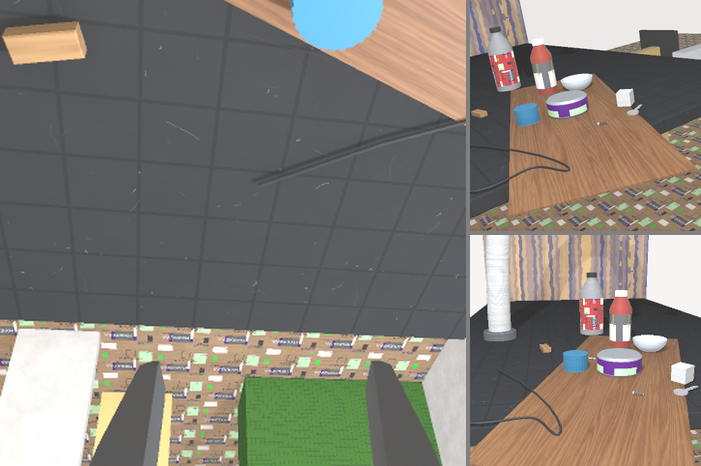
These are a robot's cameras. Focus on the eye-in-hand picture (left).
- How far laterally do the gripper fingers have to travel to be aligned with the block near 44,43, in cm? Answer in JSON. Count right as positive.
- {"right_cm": -12.8}
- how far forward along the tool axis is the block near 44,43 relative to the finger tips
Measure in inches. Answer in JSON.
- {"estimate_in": 10.3}
